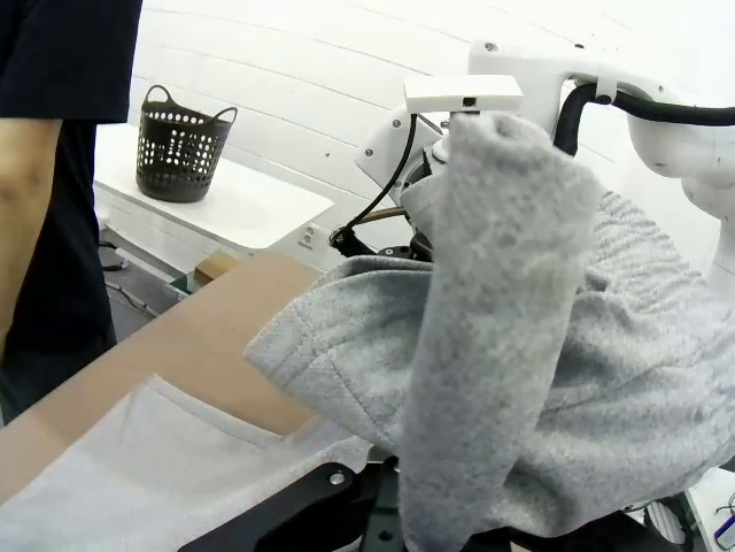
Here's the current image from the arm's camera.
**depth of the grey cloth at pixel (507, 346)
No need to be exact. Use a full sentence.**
The camera is separated from the grey cloth at pixel (507, 346) by 7 cm.

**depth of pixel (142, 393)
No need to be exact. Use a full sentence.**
The camera is separated from pixel (142, 393) by 40 cm.

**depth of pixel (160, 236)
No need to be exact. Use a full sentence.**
The camera is separated from pixel (160, 236) by 196 cm.

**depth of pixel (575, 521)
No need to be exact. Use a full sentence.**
The camera is separated from pixel (575, 521) by 7 cm.

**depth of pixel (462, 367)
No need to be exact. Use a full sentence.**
The camera is separated from pixel (462, 367) by 7 cm.

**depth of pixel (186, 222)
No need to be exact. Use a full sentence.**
The camera is separated from pixel (186, 222) by 83 cm.

